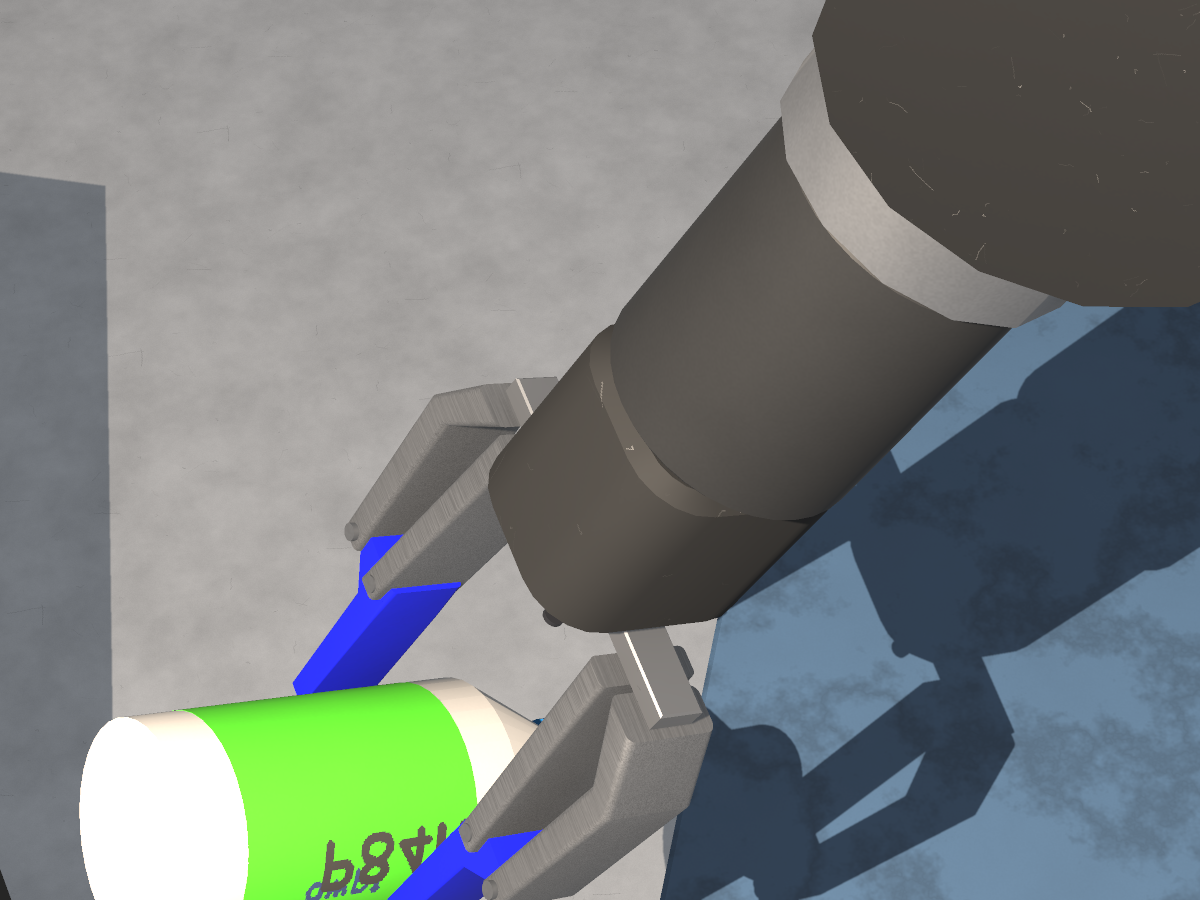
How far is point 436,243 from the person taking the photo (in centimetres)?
244.5

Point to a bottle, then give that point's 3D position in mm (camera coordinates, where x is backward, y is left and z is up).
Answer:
(290, 792), at (-673, 74, -82)

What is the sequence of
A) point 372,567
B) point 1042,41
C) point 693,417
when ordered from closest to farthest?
point 1042,41, point 693,417, point 372,567

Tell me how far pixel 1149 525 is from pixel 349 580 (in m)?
1.22

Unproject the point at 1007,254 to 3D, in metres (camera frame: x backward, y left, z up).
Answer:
(-0.496, -0.072, 0.034)

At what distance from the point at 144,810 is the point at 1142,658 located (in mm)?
481

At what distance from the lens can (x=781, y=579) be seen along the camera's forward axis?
1.07 m

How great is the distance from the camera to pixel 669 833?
207.3 centimetres

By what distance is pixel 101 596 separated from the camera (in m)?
2.22

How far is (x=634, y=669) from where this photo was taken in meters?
0.62

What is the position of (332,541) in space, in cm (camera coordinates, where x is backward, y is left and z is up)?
(-224.6, 21.3, -7.3)

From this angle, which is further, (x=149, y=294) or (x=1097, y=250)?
(x=149, y=294)

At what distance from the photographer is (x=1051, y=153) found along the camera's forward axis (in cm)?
47.4

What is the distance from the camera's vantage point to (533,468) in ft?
1.97

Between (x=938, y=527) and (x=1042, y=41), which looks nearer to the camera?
(x=1042, y=41)

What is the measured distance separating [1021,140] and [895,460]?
63.0 cm

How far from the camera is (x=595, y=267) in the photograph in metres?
2.42

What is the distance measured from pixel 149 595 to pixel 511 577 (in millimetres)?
285
